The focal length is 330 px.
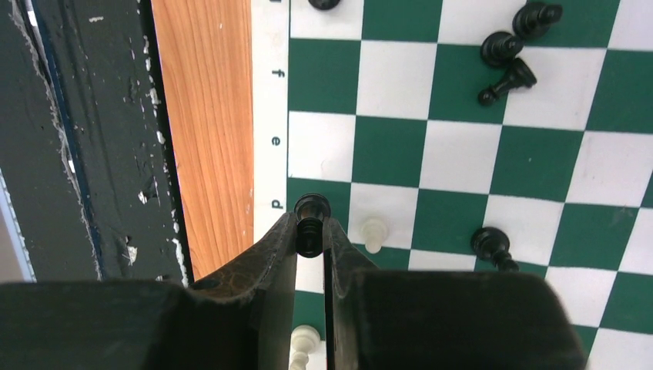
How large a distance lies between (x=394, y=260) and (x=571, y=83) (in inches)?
4.97

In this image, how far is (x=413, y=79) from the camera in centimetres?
16.6

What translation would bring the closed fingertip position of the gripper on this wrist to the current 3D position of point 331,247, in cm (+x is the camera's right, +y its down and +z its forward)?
(0.9, 0.2, -4.6)

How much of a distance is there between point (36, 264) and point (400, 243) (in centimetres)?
25.5

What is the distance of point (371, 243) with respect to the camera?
191 millimetres

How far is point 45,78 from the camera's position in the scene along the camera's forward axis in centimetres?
19.0

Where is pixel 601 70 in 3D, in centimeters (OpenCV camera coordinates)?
(13.0, -5.2, 15.3)

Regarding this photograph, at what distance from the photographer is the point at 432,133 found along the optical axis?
0.564 ft

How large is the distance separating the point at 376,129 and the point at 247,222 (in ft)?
0.314

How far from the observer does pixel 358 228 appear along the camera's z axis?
19.3 centimetres

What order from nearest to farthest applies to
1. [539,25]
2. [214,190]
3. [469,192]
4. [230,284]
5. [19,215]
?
[230,284] → [539,25] → [469,192] → [214,190] → [19,215]

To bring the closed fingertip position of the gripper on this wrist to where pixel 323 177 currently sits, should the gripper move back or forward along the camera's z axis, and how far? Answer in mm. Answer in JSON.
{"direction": "forward", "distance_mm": 38}

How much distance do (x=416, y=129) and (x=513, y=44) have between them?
56mm

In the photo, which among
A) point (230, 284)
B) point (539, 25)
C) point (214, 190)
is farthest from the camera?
point (214, 190)

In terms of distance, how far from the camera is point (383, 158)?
179 mm

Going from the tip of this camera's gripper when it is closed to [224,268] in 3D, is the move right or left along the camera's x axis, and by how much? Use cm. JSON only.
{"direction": "left", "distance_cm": 2.0}

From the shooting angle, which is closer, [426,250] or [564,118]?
[564,118]

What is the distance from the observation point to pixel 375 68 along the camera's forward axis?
16.7cm

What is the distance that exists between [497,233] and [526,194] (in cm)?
2.5

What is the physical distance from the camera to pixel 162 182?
20.5cm

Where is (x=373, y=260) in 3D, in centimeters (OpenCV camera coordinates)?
(3.0, 4.6, 19.7)

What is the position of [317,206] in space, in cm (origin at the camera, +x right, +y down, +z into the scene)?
(-0.3, 1.1, 16.2)

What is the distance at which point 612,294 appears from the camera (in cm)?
18.2

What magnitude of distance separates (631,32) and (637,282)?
0.423 feet

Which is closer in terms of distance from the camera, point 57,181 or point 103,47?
point 103,47

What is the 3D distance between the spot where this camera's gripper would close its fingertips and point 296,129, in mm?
58

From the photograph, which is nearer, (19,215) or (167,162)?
(167,162)
